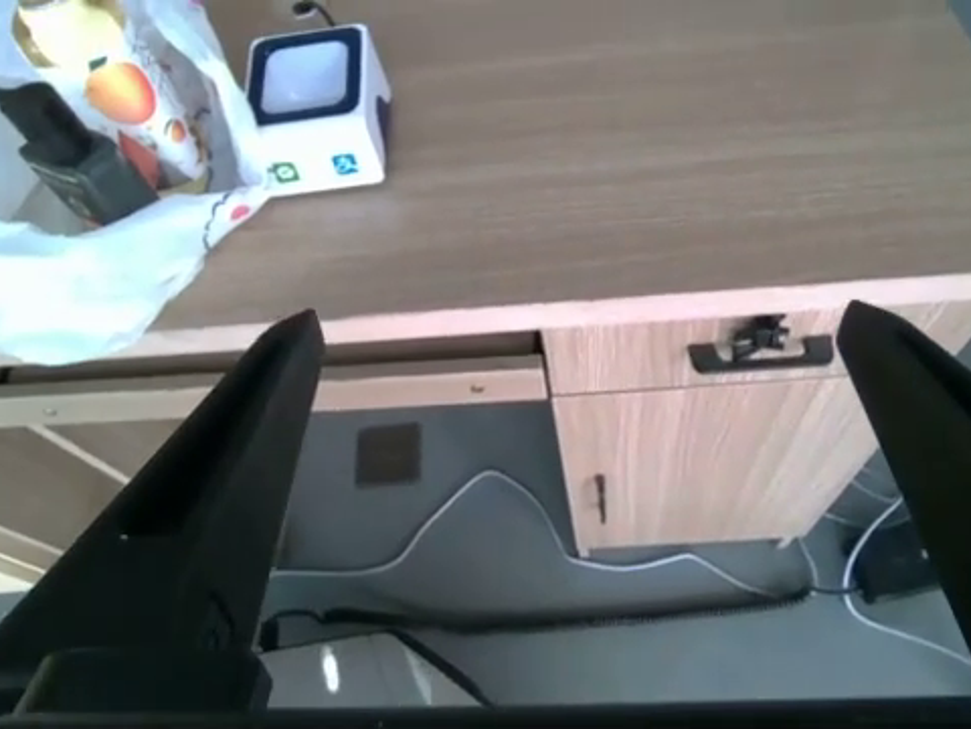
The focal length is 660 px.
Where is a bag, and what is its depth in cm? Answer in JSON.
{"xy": [49, 290], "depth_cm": 39.5}
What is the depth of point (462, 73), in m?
0.569
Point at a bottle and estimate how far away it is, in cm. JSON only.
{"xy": [90, 57], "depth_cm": 42.5}
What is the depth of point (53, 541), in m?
0.937
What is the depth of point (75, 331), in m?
0.417
